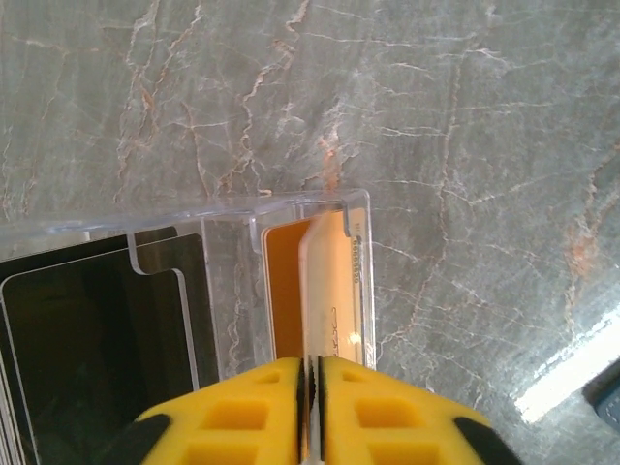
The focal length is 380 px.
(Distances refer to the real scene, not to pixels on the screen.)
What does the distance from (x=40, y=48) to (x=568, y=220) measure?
0.236m

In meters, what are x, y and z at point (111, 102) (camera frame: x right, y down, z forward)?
(-0.087, -0.059, 0.171)

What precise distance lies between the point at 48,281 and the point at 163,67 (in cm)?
11.4

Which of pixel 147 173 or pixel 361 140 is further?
pixel 147 173

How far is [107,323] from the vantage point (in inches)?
3.67

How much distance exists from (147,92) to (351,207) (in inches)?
4.03

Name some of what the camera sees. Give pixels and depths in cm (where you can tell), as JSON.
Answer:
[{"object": "black card", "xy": [88, 339], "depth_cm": 9.0}, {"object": "clear acrylic stand", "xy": [228, 281]}, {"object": "orange credit card", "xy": [329, 281]}]

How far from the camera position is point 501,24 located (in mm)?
133

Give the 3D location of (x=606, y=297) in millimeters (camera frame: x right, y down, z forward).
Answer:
(114, 24, 143)

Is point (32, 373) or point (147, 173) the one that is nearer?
point (32, 373)

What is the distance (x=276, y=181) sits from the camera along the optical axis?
0.161 meters

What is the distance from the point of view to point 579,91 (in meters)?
0.132

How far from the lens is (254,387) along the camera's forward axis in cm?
7.3

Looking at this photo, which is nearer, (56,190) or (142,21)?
(142,21)

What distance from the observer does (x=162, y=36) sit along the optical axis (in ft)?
0.525

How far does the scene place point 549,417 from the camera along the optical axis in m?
0.156

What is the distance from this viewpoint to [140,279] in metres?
0.101

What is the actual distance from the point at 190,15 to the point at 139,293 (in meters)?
0.119
